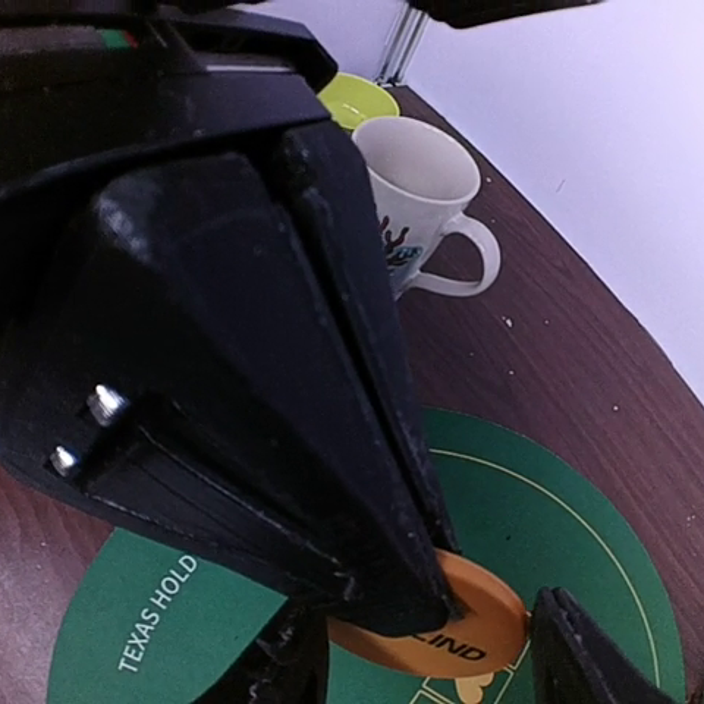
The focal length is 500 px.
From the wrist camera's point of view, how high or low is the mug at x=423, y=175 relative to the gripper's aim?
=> Up: 63 millimetres
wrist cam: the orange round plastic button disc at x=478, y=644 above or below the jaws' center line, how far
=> Down: 2 millimetres
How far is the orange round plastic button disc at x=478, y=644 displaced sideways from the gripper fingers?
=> Right: 10 millimetres
